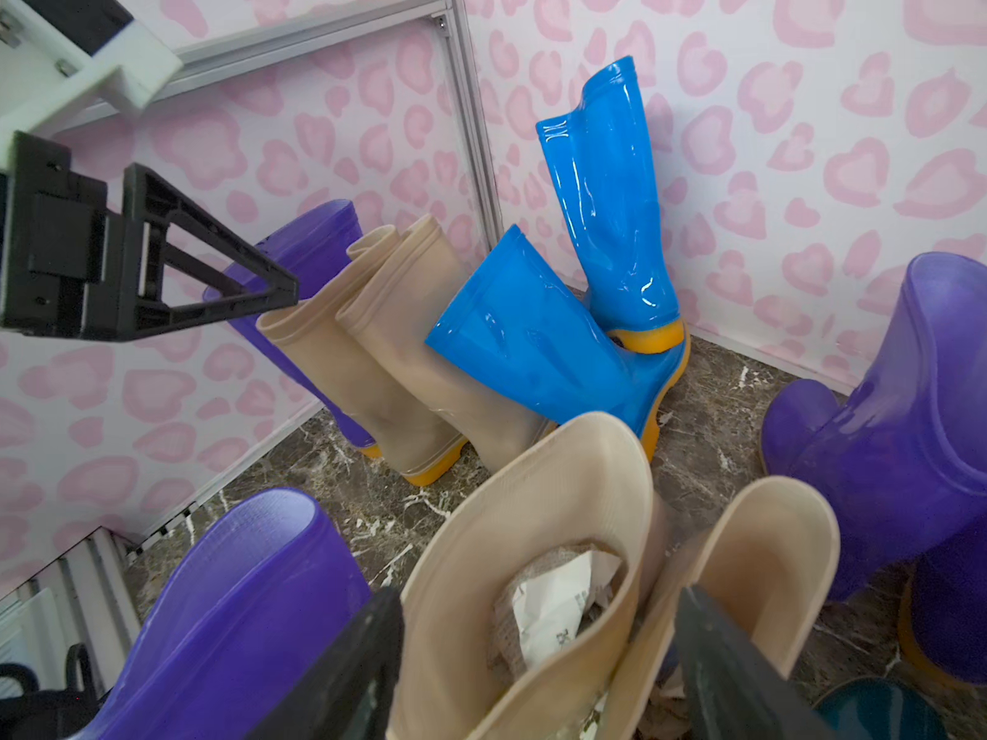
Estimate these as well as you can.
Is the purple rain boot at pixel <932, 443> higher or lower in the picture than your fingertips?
In the picture, the purple rain boot at pixel <932, 443> appears higher than the fingertips.
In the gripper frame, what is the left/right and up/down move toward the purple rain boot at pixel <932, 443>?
In the gripper's own frame, pointing the fingers straight at the purple rain boot at pixel <932, 443> calls for a shift of 19.0 centimetres right and 3.0 centimetres down.
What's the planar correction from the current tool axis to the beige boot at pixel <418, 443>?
The sideways and vertical offset from the gripper's axis to the beige boot at pixel <418, 443> is 13.7 centimetres left and 19.4 centimetres down.
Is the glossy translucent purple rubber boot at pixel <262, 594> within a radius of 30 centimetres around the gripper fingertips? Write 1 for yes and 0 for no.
1
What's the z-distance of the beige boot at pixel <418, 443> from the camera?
Around 47.7 centimetres.
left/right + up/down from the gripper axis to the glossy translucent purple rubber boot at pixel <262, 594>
Move the gripper 13.1 centimetres left and 8.8 centimetres down.
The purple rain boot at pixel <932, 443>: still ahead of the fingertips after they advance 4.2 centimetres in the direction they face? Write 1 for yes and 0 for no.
1
